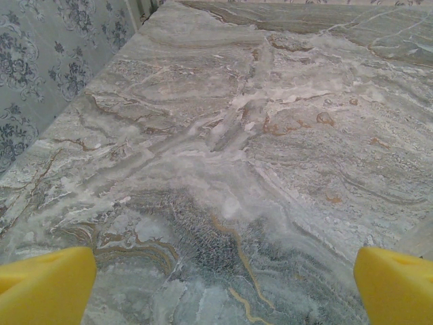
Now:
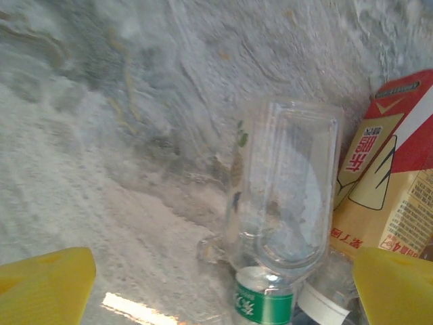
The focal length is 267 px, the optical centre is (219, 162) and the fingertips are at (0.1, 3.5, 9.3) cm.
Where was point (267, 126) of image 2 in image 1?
out of view
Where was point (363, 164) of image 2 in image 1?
out of view
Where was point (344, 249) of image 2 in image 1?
out of view
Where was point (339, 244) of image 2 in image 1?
out of view
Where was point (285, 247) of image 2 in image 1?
out of view
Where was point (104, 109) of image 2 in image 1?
[227, 306]
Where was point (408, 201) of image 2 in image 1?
out of view
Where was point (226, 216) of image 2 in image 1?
out of view
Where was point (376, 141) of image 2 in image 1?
out of view
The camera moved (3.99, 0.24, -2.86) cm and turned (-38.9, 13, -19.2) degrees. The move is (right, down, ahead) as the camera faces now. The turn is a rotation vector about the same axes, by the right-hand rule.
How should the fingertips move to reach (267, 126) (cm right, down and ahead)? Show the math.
Match in image 1: out of view, so can't triangulate
Estimated depth ≈ 14.9 cm
Right of the camera = (x - centre x) * depth / focal length = (267 - 219) * 14.9 / 267 = 2.7 cm
Down from the camera = (y - centre y) * depth / focal length = (126 - 162) * 14.9 / 267 = -2.0 cm
From the fingertips = (right, down, depth) - fingertips = (2.7, -2.0, 14.9) - (0.1, 3.5, 9.3) = (2.6, -5.5, 5.6) cm
Is that point where the fingertips would close? no
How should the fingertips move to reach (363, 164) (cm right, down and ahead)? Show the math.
Match in image 1: out of view, so can't triangulate
Estimated depth ≈ 17.6 cm
Right of the camera = (x - centre x) * depth / focal length = (363 - 219) * 17.6 / 267 = 9.5 cm
Down from the camera = (y - centre y) * depth / focal length = (164 - 162) * 17.6 / 267 = 0.1 cm
From the fingertips = (right, down, depth) - fingertips = (9.5, 0.1, 17.6) - (0.1, 3.5, 9.3) = (9.4, -3.4, 8.3) cm
Is that point where the fingertips would close? no
